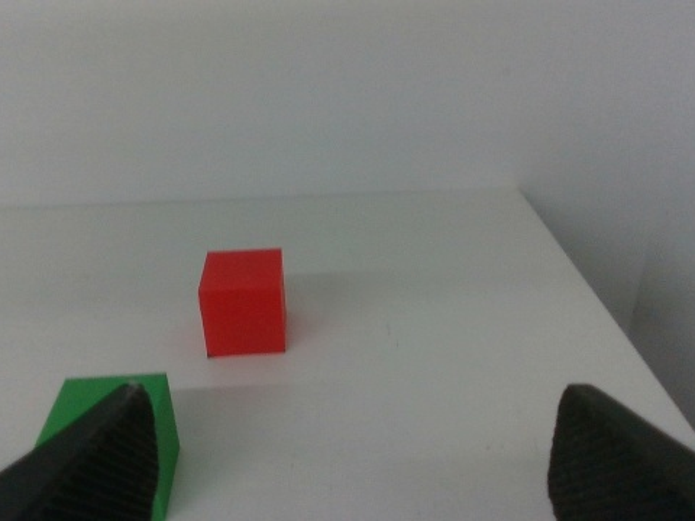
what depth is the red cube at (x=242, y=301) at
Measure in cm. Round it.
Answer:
~39 cm.
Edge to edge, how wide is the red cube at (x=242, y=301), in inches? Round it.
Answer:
~2 in.
